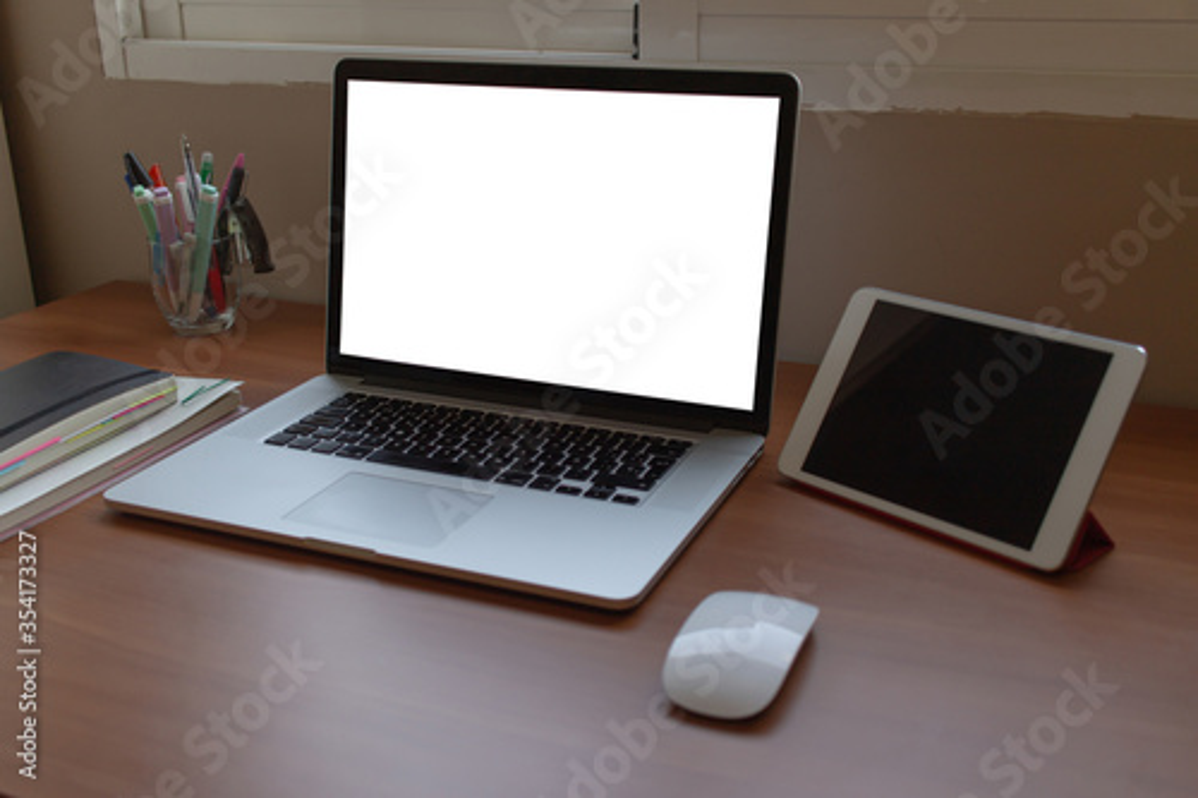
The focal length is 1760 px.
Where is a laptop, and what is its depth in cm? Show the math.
Location: (523, 329)
Endpoints: (293, 545), (787, 75)
Span in the image = sqrt((787 - 293)^2 + (545 - 75)^2) = 682 px
Physical span: about 44.2 cm
Distance from the camera = focal length * physical span / span in the image = 1760 * 44.2 / 682 = 114.1 cm
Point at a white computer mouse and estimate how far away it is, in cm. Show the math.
Location: (736, 653)
Endpoints: (672, 698), (803, 602)
Span in the image = sqrt((803 - 672)^2 + (698 - 602)^2) = 162 px
Physical span: about 8.3 cm
Distance from the camera = focal length * physical span / span in the image = 1760 * 8.3 / 162 = 90.2 cm
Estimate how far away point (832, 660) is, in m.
0.915
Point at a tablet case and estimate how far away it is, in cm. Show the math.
Location: (1074, 561)
Endpoints: (789, 478), (1108, 552)
Span in the image = sqrt((1108 - 789)^2 + (552 - 478)^2) = 327 px
Physical span: about 18.7 cm
Distance from the camera = focal length * physical span / span in the image = 1760 * 18.7 / 327 = 100.6 cm
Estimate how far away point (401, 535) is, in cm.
101.4
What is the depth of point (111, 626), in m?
0.952
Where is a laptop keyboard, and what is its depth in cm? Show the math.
Location: (487, 446)
Endpoints: (271, 437), (669, 470)
Span in the image = sqrt((669 - 271)^2 + (470 - 437)^2) = 399 px
Physical span: about 25.4 cm
Distance from the camera = focal length * physical span / span in the image = 1760 * 25.4 / 399 = 112.0 cm
